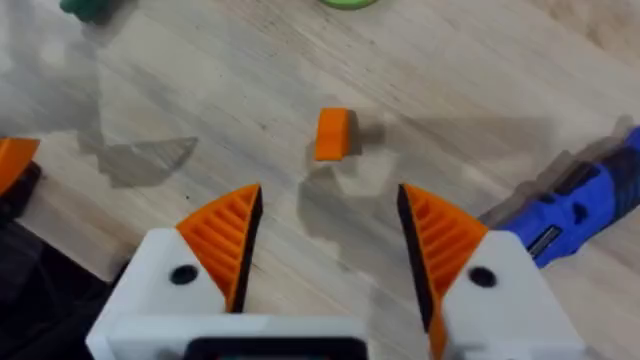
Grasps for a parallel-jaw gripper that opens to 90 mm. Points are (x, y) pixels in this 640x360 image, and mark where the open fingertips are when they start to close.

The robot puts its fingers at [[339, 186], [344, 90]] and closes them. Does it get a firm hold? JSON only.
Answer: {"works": true}

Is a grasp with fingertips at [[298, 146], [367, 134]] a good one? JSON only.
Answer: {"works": true}

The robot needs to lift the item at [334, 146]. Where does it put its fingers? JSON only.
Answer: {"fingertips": [[306, 132], [358, 131]]}

